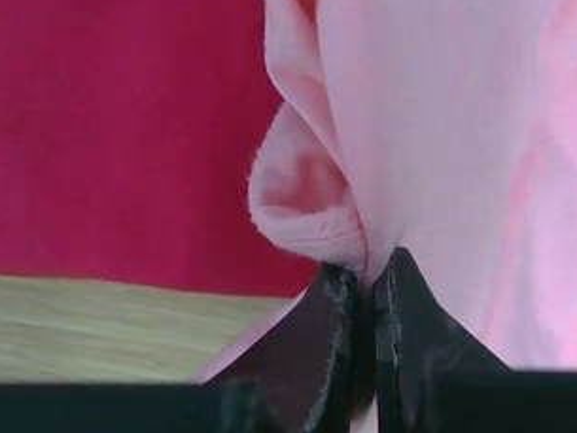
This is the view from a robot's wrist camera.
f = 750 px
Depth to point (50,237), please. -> approx. 32.5 centimetres
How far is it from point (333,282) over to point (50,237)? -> approx. 23.0 centimetres
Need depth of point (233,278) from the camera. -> approx. 30.9 centimetres
